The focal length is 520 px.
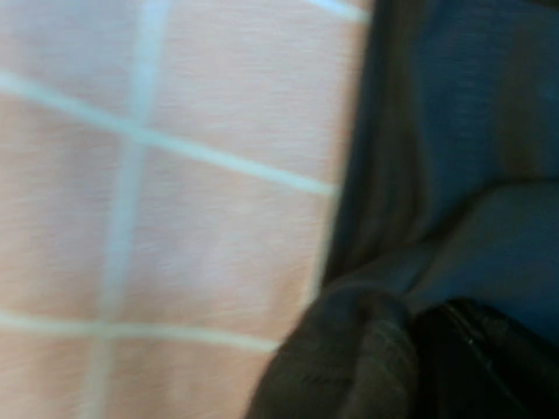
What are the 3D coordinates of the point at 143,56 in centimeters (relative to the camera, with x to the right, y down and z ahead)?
(-2.5, -2.8, 9.6)

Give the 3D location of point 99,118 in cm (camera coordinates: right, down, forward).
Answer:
(-3.3, -1.7, 9.6)

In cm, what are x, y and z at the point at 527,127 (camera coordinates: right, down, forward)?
(5.4, -1.8, 11.9)

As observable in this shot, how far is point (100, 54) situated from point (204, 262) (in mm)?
44

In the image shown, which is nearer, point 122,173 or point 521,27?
point 122,173

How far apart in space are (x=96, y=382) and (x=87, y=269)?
0.90 inches

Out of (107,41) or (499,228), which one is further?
(499,228)

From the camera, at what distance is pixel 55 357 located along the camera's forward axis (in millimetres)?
100

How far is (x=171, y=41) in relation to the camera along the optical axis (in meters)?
0.10

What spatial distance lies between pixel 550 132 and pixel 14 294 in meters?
0.12

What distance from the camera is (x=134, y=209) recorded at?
3.90 inches

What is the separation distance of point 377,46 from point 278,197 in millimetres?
38

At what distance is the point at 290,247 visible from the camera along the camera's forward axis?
11.2 centimetres

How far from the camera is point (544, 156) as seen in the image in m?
0.12

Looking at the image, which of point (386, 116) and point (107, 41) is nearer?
point (107, 41)

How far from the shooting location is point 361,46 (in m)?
0.11

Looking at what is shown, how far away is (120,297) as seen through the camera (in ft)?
0.33

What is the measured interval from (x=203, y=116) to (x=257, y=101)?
11mm

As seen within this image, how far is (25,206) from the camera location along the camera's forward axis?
0.307 feet

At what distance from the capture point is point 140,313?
103 mm

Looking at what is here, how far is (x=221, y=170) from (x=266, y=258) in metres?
0.02
